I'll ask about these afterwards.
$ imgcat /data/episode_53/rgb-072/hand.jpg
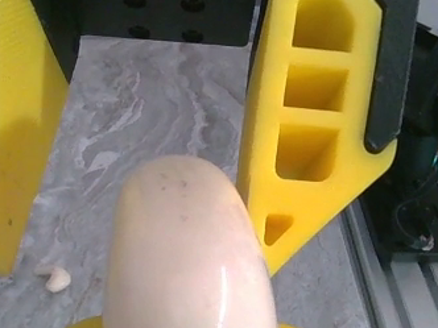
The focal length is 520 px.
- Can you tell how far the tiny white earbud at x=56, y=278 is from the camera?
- 35.9 cm
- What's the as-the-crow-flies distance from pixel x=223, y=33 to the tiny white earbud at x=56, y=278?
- 26.7 cm
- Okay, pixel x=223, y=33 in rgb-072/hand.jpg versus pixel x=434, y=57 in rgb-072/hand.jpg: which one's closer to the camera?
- pixel x=223, y=33 in rgb-072/hand.jpg
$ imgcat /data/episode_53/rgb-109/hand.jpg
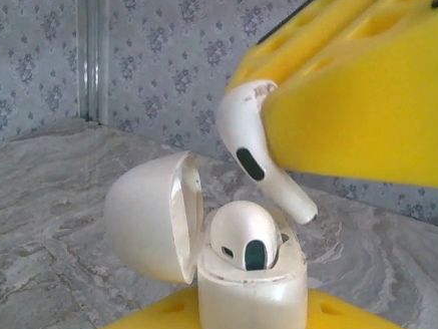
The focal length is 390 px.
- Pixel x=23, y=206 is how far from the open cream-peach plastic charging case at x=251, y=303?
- 49.3 cm
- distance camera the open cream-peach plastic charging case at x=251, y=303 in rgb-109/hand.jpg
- 6.3 cm
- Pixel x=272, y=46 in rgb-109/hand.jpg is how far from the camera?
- 10.6 cm
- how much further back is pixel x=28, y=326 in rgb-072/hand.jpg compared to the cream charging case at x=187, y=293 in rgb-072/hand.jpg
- 28.1 cm
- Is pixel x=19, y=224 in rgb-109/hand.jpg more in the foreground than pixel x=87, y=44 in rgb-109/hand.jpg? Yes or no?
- yes
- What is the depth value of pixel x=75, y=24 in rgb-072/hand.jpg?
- 14.8 cm
